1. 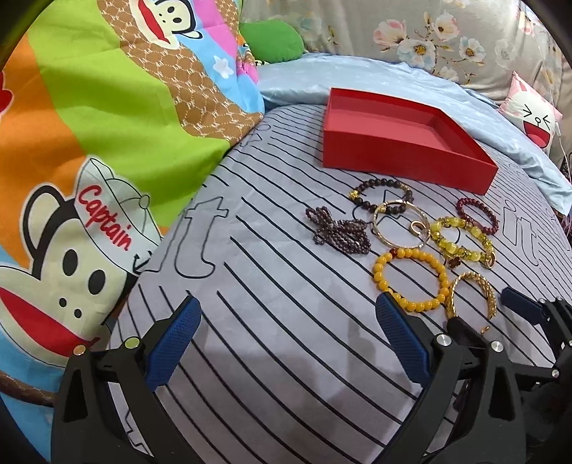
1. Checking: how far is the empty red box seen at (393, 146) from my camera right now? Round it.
21 centimetres
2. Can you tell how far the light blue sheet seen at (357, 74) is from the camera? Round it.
55 centimetres
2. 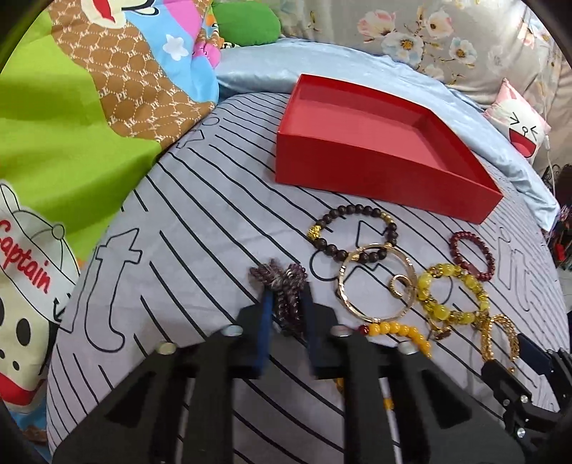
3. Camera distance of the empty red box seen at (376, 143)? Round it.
26 centimetres
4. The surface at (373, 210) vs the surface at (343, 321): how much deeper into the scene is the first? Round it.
5 centimetres
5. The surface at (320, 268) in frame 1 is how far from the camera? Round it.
17 centimetres
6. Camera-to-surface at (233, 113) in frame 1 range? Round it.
35 centimetres
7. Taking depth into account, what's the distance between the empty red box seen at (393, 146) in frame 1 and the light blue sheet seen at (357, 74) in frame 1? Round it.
55 centimetres
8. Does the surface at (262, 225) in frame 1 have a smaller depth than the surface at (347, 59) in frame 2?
Yes
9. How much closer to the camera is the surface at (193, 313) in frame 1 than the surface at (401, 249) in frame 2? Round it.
5 centimetres
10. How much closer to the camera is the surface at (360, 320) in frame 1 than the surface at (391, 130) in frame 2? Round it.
16 centimetres
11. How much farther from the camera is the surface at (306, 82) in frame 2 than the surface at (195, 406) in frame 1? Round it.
20 centimetres
